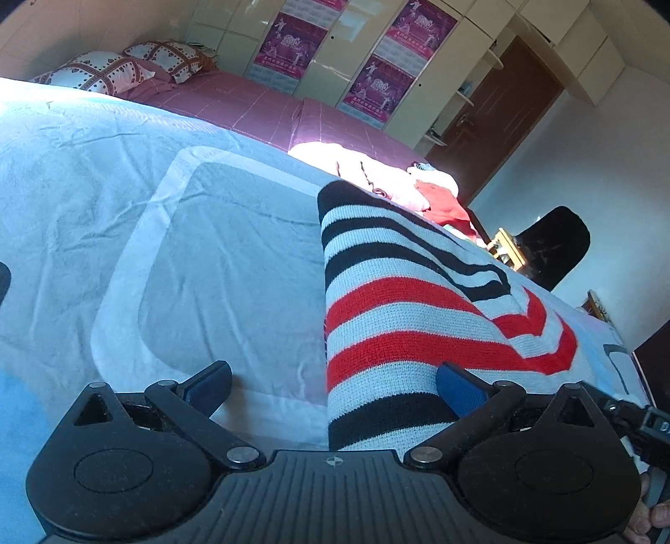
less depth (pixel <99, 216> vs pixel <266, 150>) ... Pixel <99, 216>.
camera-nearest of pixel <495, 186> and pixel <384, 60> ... Pixel <384, 60>.
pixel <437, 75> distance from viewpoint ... 193.5 cm.
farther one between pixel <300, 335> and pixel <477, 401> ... Pixel <300, 335>.
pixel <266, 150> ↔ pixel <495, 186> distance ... 357.3 cm.
